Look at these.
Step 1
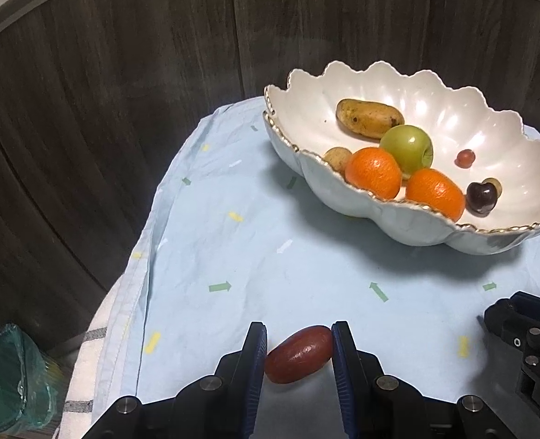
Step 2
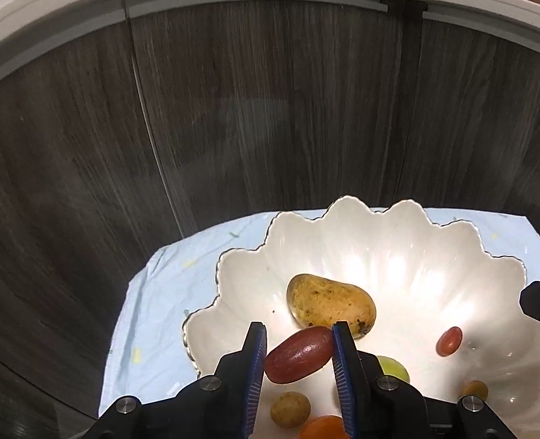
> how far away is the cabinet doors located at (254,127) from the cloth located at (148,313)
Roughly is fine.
I'd say 10 inches.
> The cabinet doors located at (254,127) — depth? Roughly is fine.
Looks like 14 inches.
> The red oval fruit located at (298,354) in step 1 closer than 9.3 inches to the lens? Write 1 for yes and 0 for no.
1
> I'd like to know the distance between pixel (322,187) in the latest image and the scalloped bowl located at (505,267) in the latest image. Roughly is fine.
It comes to 14 inches.
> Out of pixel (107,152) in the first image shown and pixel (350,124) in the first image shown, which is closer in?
Pixel (350,124) in the first image shown is nearer the lens.
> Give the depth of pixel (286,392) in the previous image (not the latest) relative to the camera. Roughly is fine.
Depth: 5 inches.
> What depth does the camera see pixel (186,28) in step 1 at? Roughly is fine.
Somewhere near 13 inches.
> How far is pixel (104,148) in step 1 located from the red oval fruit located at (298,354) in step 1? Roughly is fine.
approx 17 inches
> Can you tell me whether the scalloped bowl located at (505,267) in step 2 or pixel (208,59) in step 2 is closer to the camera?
Looks like the scalloped bowl located at (505,267) in step 2.
